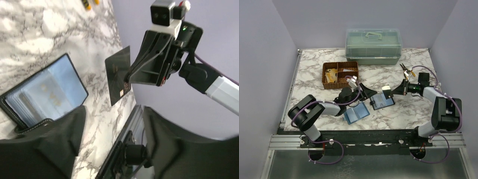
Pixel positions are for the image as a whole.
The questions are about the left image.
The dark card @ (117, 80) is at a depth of 22.2 cm.
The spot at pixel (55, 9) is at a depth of 28.4 cm.
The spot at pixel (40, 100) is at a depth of 20.3 cm.
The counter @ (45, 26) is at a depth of 25.5 cm.
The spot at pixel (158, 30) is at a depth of 29.5 cm.
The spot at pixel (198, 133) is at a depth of 70.3 cm.
